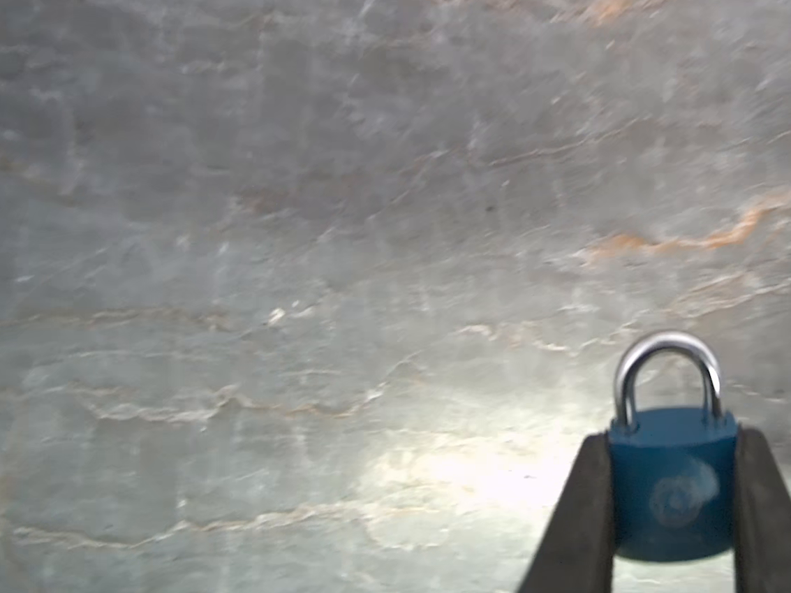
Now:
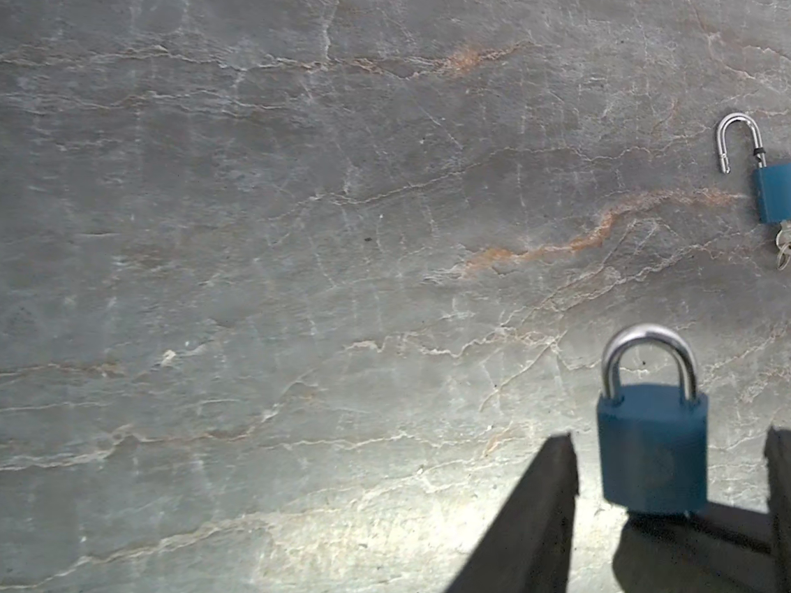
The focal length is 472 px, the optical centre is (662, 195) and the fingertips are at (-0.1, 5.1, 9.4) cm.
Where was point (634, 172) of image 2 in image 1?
[789, 162]
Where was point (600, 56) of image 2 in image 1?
[762, 15]
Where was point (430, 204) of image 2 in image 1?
[559, 174]
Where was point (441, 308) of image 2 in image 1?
[562, 297]
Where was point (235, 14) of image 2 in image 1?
out of view
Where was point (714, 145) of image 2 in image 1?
out of view
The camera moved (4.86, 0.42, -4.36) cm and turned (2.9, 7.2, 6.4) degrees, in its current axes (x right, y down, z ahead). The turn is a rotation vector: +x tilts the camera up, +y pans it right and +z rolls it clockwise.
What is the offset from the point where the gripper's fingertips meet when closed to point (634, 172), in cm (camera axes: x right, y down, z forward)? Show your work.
In image 1: (789, 162)
Lens distortion: small
With the camera's turn undone = (789, 162) rotated by (-2.9, -7.2, -6.4) degrees = (724, 176)
Disparity in x = 724 - 634 = 90 px
Pixels from centre = 724 - 662 = 62 px
Depth = (focal length * move right - pixels from centre * move ahead) / disparity = (472 * 4.86 - 62 * (-4.36)) / 90 = (2293.92 - (-270.32)) / 90 = 2564.24 / 90 = 28.5 cm
Right of the camera = (x - centre x) * depth / focal length = (634 - 662) * 28.5 / 472 = -1.7 cm
Down from the camera = (y - centre y) * depth / focal length = (172 - 195) * 28.5 / 472 = -1.4 cm
Offset = (right, down, depth) - fingertips = (-1.7, -1.4, 28.5) - (-0.1, 5.1, 9.4) = (-1.6, -6.5, 19.1) cm
Would closing now pinch that exact spot? no
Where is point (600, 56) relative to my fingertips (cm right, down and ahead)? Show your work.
In image 1: (762, 15)
Lens distortion: small
With the camera's turn undone = (762, 15) rotated by (-2.9, -7.2, -6.4) degrees = (682, 38)
Disparity in x = 682 - 600 = 82 px
Pixels from centre = 682 - 662 = 20 px
Depth = (focal length * move right - pixels from centre * move ahead) / disparity = (472 * 4.86 - 20 * (-4.36)) / 82 = (2293.92 - (-87.2)) / 82 = 2381.12 / 82 = 29.0 cm
Right of the camera ~ -3.9 cm
Down from the camera ~ -8.0 cm
Offset = (right, down, depth) - fingertips = (-3.9, -8.0, 29.0) - (-0.1, 5.1, 9.4) = (-3.8, -13.1, 19.6) cm
Would closing now pinch that exact spot? no
